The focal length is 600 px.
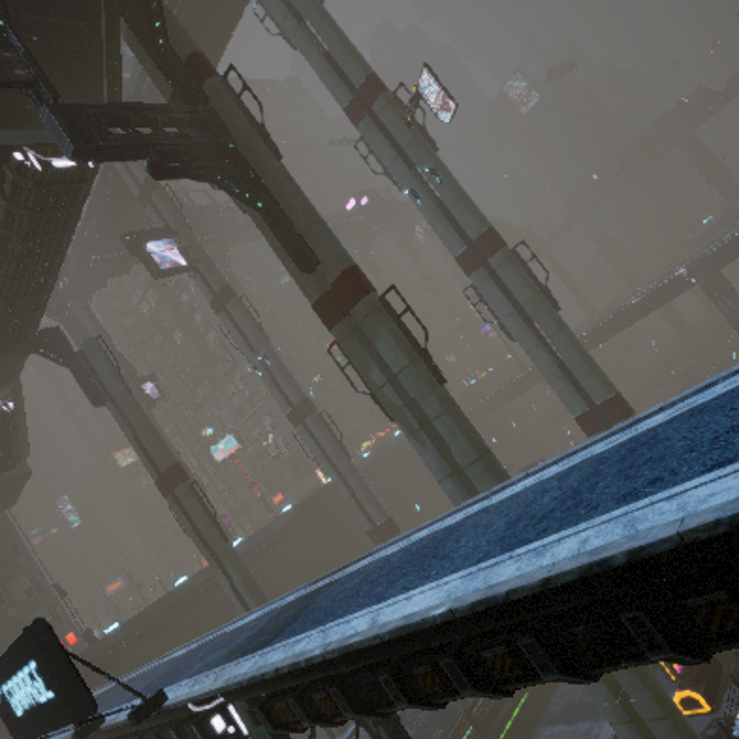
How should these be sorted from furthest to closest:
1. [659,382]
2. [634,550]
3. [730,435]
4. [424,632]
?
[659,382]
[424,632]
[730,435]
[634,550]

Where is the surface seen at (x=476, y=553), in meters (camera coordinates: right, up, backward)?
(1.38, -2.46, -7.90)

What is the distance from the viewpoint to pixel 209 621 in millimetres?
38953

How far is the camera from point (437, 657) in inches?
324

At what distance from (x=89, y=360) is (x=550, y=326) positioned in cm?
2266

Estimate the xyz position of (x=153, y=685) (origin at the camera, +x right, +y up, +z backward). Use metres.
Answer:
(-6.08, -8.92, -15.63)

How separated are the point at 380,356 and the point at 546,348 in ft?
34.9

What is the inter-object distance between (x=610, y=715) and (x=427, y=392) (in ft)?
37.4

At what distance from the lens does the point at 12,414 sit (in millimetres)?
33024

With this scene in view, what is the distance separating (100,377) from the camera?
3014cm

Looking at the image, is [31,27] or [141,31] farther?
[141,31]

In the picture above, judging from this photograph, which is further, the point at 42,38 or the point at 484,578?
the point at 42,38

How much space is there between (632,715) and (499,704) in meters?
11.2

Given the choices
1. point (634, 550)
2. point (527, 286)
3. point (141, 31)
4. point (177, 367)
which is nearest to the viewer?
point (634, 550)

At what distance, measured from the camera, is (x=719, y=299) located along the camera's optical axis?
182 feet

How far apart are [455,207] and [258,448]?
49144mm

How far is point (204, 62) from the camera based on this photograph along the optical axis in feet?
67.0

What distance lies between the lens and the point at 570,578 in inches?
215

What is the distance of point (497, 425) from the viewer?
73.5 m

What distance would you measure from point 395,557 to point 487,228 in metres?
19.9

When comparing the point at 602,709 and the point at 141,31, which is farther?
the point at 141,31

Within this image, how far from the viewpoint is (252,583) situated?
2839cm

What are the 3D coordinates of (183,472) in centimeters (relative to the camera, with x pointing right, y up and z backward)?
(-946, -533, -2922)
